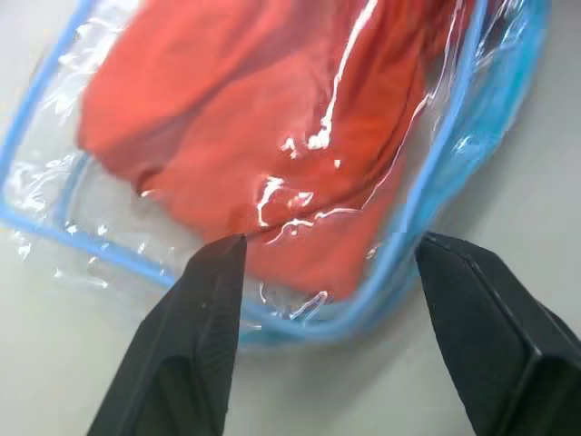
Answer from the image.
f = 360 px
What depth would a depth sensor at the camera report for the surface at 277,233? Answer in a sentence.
It's 12.0cm away.
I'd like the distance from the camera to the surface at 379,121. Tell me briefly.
Looks like 11.8cm.
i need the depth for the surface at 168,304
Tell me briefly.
Roughly 6.9cm from the viewpoint.
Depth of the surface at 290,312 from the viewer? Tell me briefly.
Roughly 11.3cm.
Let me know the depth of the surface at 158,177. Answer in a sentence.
That's 15.4cm.
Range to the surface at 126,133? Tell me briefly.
Somewhere near 15.3cm.
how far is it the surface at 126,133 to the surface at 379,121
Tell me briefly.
~10.6cm
